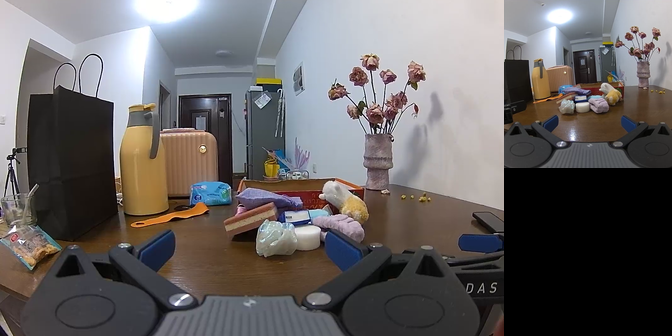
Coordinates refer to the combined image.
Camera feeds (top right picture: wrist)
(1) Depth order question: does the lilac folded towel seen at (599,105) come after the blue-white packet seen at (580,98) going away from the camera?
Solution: nope
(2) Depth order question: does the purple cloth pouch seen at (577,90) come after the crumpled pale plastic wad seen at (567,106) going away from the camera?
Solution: yep
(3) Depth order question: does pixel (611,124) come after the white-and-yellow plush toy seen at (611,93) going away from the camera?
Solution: nope
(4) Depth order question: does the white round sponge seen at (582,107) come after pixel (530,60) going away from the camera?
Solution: nope
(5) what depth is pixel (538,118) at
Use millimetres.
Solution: 345 mm
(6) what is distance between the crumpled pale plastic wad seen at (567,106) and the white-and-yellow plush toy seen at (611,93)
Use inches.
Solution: 8.1 in
